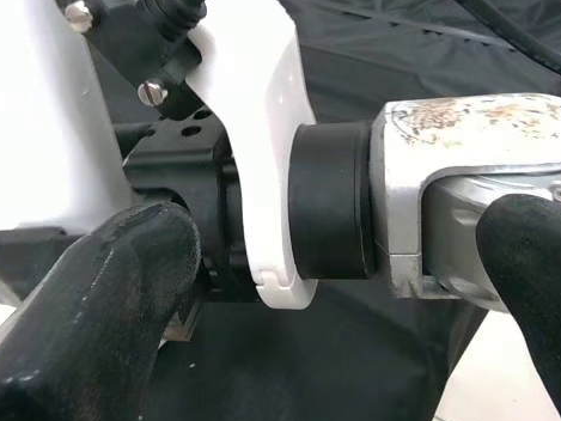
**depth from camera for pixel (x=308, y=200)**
12.0 centimetres

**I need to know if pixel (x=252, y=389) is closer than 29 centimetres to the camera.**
Yes

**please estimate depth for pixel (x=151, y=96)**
11.3 centimetres

